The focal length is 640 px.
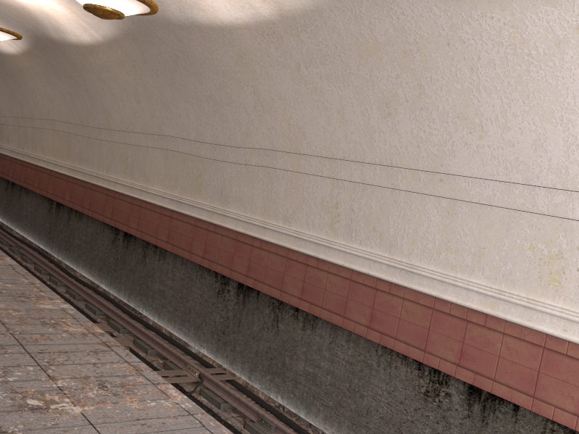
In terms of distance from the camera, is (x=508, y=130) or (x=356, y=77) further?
(x=356, y=77)

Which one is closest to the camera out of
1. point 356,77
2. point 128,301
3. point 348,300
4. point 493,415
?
point 493,415

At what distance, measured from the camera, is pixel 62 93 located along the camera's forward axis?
14.2 metres

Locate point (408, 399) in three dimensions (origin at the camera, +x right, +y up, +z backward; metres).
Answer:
(1.22, -1.87, -6.62)

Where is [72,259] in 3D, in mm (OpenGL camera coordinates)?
(-4817, -931, -14258)

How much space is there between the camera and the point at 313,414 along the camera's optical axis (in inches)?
303

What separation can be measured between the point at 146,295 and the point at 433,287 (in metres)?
6.39

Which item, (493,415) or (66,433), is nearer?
(66,433)

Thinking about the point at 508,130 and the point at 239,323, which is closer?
the point at 508,130

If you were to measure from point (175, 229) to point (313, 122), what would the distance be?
392 centimetres

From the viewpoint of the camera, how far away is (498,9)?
4.87 metres

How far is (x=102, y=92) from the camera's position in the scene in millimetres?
12335

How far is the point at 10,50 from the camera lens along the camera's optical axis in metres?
14.9

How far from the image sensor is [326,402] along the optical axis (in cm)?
754

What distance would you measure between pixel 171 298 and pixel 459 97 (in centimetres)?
648

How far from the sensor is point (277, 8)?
6.72 m

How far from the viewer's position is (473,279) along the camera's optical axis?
604cm

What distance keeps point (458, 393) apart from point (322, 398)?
1.94 meters

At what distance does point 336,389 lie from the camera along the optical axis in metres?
7.44

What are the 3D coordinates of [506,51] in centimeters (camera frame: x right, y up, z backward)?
(173, 132, -509)

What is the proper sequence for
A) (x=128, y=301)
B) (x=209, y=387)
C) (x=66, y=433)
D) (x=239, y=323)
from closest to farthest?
(x=66, y=433) < (x=209, y=387) < (x=239, y=323) < (x=128, y=301)

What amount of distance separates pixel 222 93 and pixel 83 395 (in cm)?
514

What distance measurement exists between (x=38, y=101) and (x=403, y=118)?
40.1 feet
